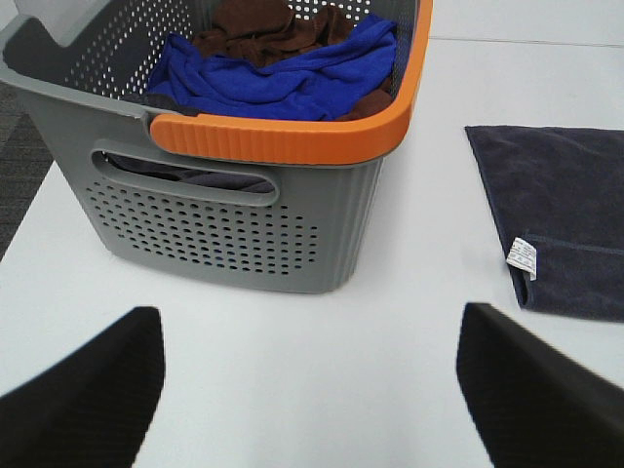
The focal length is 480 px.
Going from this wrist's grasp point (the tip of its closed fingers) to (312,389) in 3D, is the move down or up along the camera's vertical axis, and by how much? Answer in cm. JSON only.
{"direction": "down", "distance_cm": 10.0}

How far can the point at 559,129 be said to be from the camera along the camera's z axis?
22.52 inches

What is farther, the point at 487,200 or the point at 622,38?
the point at 622,38

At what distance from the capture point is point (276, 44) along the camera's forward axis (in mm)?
563

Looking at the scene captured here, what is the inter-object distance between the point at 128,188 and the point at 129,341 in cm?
24.9

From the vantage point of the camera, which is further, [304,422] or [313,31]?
[313,31]

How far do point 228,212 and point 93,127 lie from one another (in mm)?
96

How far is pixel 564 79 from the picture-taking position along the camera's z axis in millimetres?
646

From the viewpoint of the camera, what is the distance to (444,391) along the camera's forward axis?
1.192ft

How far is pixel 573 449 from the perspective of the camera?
74 mm

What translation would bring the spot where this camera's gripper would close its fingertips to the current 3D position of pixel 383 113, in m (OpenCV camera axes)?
(0.041, -0.086, 0.145)

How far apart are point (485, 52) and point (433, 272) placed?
39.9 cm

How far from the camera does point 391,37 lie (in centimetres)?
51.5

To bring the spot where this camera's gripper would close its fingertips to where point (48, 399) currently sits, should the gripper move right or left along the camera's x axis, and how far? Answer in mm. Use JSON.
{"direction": "left", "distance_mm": 41}

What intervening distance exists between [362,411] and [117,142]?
249 mm

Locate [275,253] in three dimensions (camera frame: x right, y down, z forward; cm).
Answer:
(-2.6, 3.0, 35.7)

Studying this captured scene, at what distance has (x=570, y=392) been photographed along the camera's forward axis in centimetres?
7.8

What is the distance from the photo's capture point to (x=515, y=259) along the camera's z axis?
413 mm

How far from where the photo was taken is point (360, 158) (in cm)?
26.9

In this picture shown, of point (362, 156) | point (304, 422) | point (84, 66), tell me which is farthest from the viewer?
point (84, 66)

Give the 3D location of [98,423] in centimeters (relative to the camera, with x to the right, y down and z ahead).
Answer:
(-3.8, 3.8, 8.7)

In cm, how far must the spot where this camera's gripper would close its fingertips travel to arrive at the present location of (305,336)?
27.6

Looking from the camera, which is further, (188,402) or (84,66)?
(84,66)

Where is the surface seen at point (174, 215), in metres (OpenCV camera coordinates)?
(-0.096, 0.002, 0.340)

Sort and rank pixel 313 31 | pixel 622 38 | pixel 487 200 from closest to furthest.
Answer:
pixel 487 200 → pixel 313 31 → pixel 622 38

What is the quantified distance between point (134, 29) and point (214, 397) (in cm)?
33.9

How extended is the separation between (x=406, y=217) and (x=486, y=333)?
0.38 metres
